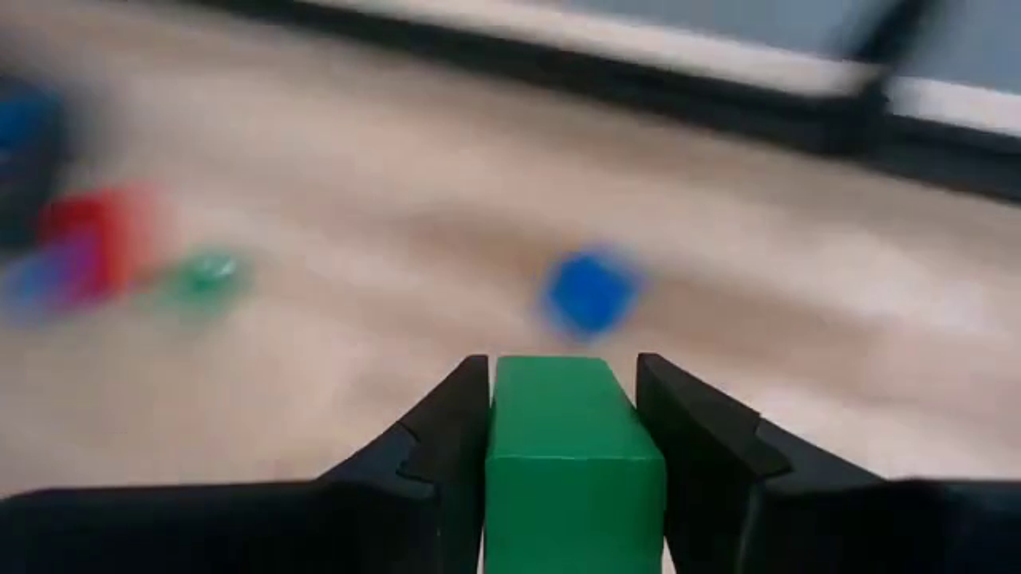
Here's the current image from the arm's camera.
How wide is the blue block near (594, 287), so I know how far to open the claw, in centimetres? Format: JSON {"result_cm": 3.7}
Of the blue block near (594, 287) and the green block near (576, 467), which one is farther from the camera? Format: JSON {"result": "blue block"}
